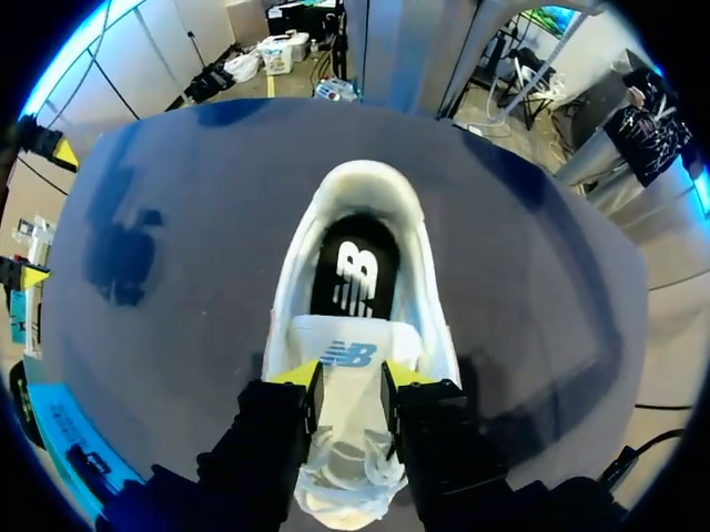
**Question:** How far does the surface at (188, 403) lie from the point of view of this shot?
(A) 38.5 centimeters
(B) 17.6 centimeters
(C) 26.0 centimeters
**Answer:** B

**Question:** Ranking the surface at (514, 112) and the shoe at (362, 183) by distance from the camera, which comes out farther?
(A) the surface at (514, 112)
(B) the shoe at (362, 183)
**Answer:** A

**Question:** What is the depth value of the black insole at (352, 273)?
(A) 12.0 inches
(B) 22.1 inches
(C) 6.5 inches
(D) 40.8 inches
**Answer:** C

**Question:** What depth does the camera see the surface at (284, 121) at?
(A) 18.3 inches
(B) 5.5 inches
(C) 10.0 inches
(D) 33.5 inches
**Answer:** C

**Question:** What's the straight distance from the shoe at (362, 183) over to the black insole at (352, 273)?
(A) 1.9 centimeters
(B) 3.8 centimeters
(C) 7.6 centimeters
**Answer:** C

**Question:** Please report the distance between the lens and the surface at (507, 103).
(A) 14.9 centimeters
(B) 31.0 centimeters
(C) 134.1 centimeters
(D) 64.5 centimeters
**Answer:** C

